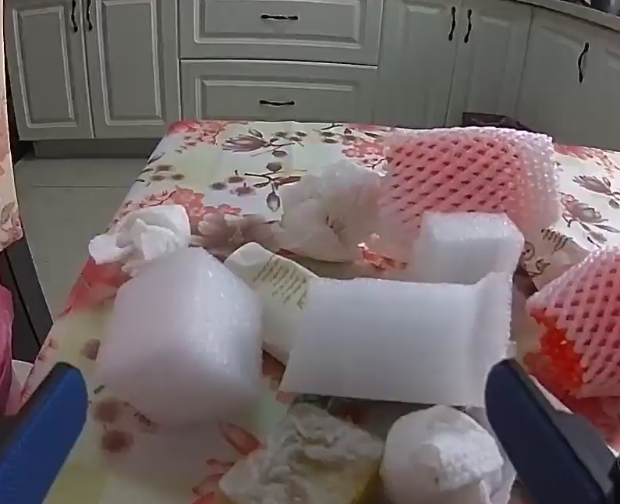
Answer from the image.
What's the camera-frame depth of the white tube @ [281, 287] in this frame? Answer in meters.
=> The estimated depth of the white tube @ [281, 287] from the camera is 0.26 metres.
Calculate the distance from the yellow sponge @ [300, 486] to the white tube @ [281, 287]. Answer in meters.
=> The vector from the yellow sponge @ [300, 486] to the white tube @ [281, 287] has a length of 0.12 metres.
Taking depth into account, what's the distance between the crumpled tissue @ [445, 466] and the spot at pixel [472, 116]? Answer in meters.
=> The direct distance between the crumpled tissue @ [445, 466] and the spot at pixel [472, 116] works out to 1.80 metres.
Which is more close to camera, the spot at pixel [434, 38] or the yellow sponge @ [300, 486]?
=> Looking at the spot at pixel [434, 38] and the yellow sponge @ [300, 486], what sits nearer the lens is the yellow sponge @ [300, 486].
